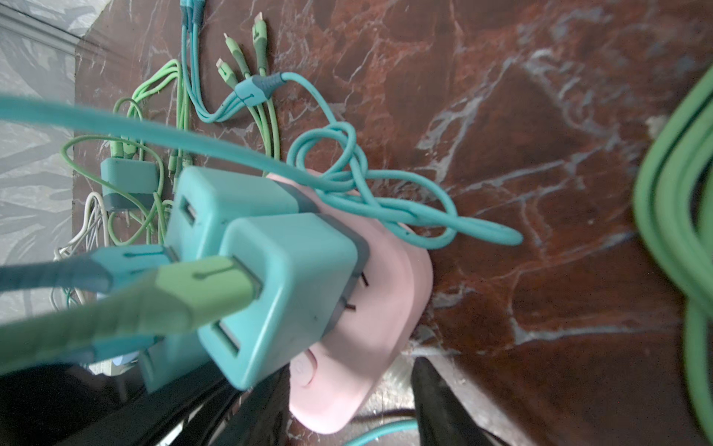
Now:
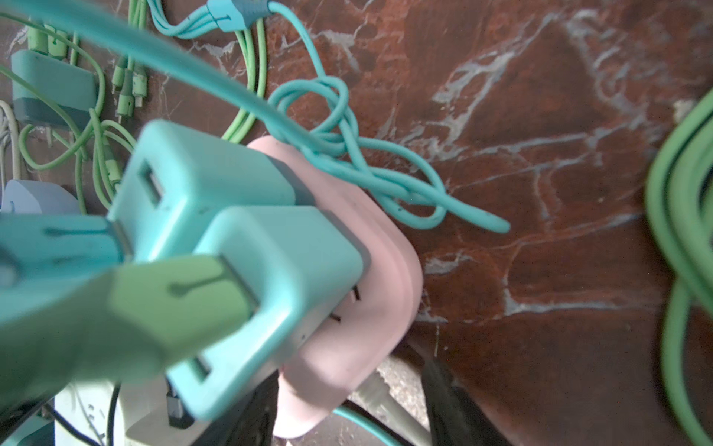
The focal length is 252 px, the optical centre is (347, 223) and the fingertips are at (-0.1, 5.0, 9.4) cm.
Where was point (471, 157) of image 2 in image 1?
[459, 195]
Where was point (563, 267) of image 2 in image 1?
[565, 292]
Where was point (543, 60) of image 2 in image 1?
[510, 100]
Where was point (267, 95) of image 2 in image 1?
[283, 157]
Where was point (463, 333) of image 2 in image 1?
[478, 364]
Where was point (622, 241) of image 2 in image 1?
[620, 261]
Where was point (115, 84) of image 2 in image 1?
[170, 169]
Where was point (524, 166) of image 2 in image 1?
[509, 198]
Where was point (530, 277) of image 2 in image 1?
[534, 305]
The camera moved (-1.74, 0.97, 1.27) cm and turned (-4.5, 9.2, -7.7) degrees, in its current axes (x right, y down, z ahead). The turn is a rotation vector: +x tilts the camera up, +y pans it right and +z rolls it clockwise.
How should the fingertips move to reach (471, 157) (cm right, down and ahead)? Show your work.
In image 1: (459, 195)
Lens distortion: small
Corrected for the turn = (459, 195) rotated by (4.5, -9.2, 7.7) degrees = (418, 189)
Shift in x = 418 − 471 = -53 px
Pixels from centre = 418 − 347 = 71 px
Depth = (focal length × move right − pixels from centre × move ahead) ÷ shift = (252 × (-1.74) − 71 × 1.27) ÷ (-53) = (-438.48 − 90.17) ÷ (-53) = -528.65 ÷ (-53) = 10.0 cm
Right of the camera = (x − centre x) × depth ÷ focal length = (471 − 347) × 10.0 ÷ 252 = 4.9 cm
Down from the camera = (y − centre y) × depth ÷ focal length = (157 − 223) × 10.0 ÷ 252 = -2.6 cm
From the fingertips = (right, down, depth) − fingertips = (4.9, -2.6, 10.0) − (-0.1, 5.0, 9.4) = (5.0, -7.6, 0.6) cm
Is that point where the fingertips would close? no
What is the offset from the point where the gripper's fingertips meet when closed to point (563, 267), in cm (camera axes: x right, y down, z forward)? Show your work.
In image 1: (565, 292)
Lens distortion: small
Corrected for the turn = (565, 292) rotated by (4.5, -9.2, 7.7) degrees = (491, 287)
Shift in x = 491 − 563 = -72 px
Pixels from centre = 491 − 347 = 144 px
Depth = (focal length × move right − pixels from centre × move ahead) ÷ shift = (252 × (-1.74) − 144 × 1.27) ÷ (-72) = (-438.48 − 182.88) ÷ (-72) = -621.36 ÷ (-72) = 8.6 cm
Right of the camera = (x − centre x) × depth ÷ focal length = (563 − 347) × 8.6 ÷ 252 = 7.4 cm
Down from the camera = (y − centre y) × depth ÷ focal length = (267 − 223) × 8.6 ÷ 252 = 1.5 cm
From the fingertips = (right, down, depth) − fingertips = (7.4, 1.5, 8.6) − (-0.1, 5.0, 9.4) = (7.5, -3.5, -0.8) cm
Is that point where the fingertips would close? no
